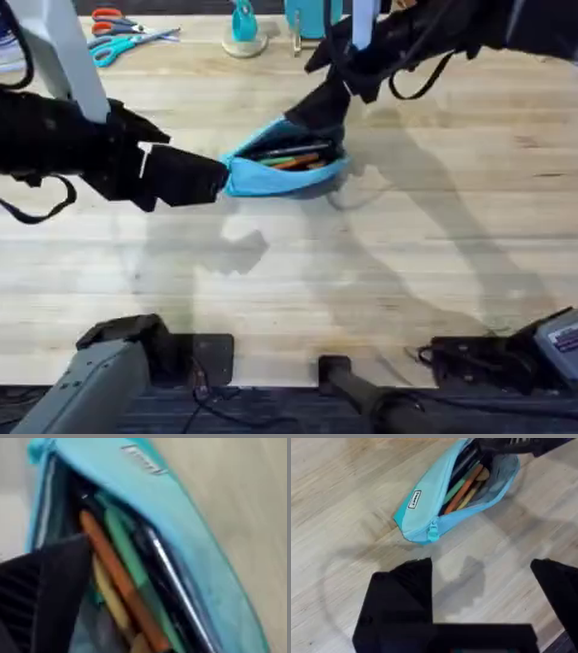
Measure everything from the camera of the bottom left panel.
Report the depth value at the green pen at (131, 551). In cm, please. 31.2 cm
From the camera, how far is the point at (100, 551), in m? 0.317 m
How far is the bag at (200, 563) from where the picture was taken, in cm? 28.9 cm
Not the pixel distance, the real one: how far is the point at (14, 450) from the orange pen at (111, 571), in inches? 6.3 in
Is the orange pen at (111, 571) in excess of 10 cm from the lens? yes
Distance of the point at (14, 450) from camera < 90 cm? yes
